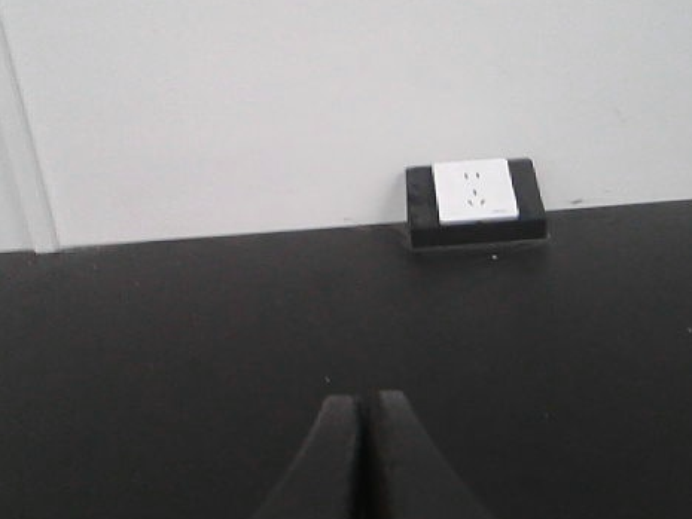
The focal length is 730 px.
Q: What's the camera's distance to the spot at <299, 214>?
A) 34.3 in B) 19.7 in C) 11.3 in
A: A) 34.3 in
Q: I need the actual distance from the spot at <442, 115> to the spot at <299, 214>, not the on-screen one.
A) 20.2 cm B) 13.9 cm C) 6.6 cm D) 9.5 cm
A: A) 20.2 cm
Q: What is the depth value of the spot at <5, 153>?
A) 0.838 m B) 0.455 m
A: A) 0.838 m
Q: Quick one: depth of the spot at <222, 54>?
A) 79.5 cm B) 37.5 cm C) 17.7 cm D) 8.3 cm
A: A) 79.5 cm
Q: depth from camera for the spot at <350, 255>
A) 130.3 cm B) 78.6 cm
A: B) 78.6 cm
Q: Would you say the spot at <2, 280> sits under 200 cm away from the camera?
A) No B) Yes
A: B) Yes
